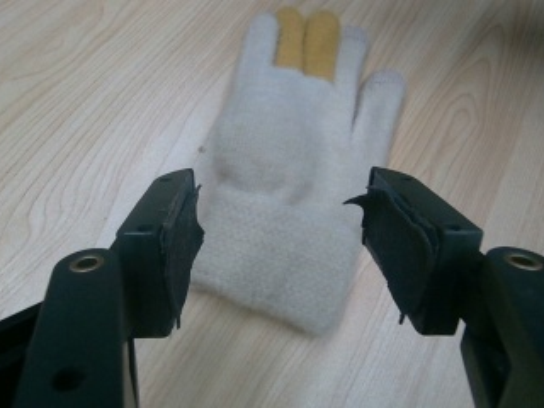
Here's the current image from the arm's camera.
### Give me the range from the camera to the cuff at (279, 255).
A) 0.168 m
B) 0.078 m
A

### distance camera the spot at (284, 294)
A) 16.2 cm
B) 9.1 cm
A

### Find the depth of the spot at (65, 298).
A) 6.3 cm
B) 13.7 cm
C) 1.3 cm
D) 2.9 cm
A

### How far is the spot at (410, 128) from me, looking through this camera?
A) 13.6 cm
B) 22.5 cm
B

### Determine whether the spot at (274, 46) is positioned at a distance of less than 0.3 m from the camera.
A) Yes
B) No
A

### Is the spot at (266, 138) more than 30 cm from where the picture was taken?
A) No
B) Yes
A

